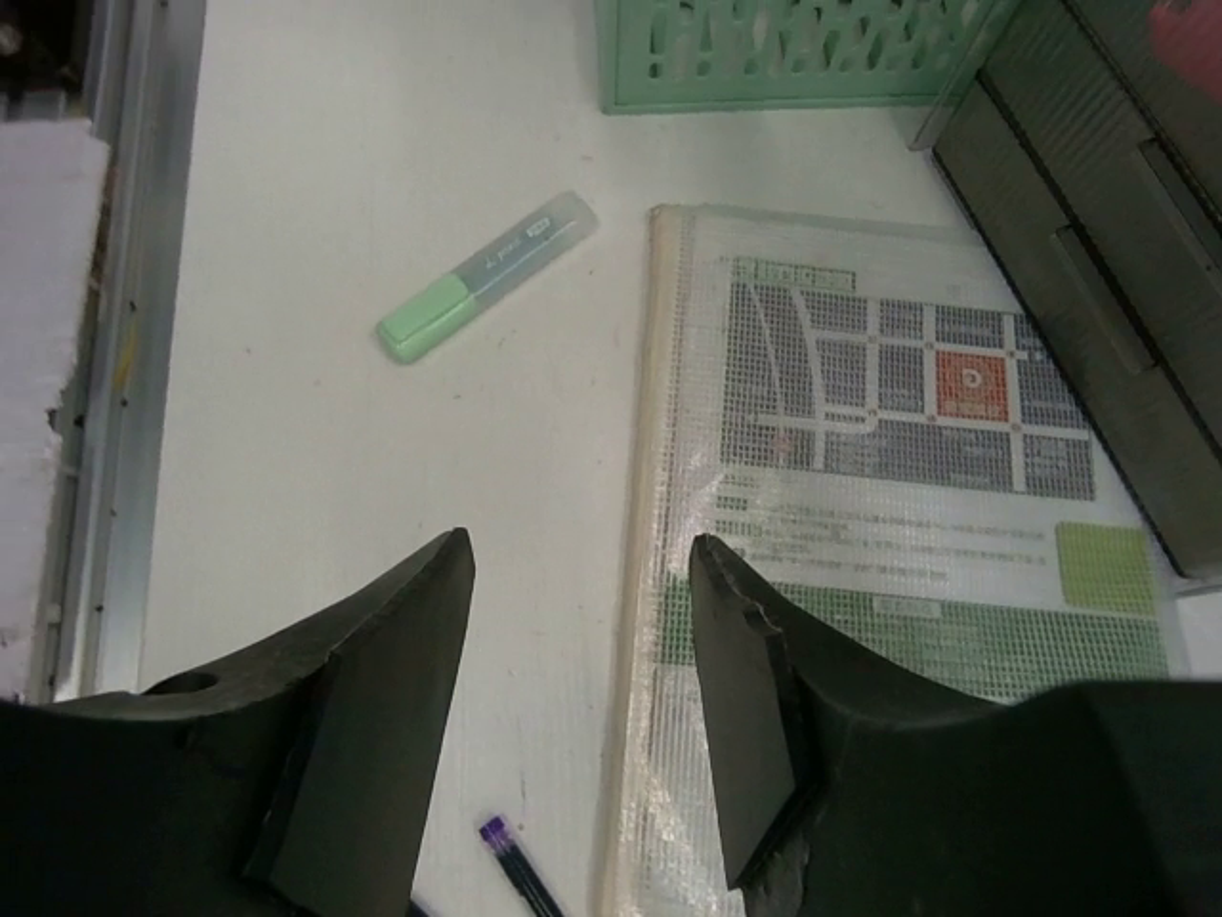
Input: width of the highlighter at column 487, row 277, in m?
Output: About 0.025 metres.
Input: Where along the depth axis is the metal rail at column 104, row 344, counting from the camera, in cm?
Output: About 35.1 centimetres.
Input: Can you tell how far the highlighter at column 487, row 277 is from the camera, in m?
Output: About 0.352 metres.
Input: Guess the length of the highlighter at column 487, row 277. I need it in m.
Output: About 0.121 metres.
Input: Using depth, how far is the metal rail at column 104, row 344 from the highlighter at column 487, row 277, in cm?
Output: About 18.5 centimetres.
